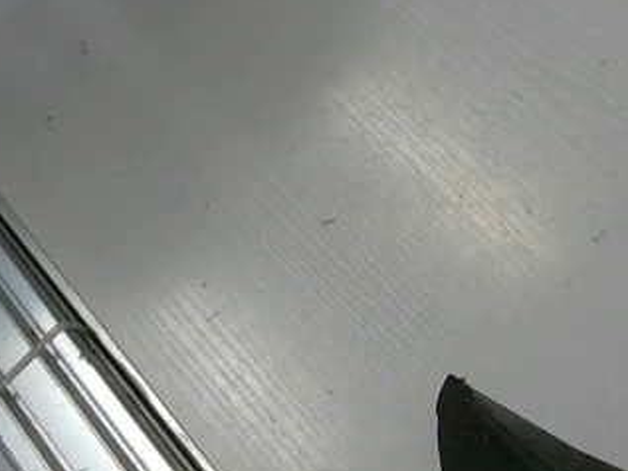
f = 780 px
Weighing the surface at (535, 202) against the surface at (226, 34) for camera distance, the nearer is the surface at (535, 202).
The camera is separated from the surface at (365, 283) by 33.1 centimetres.
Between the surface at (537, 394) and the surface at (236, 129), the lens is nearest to the surface at (537, 394).
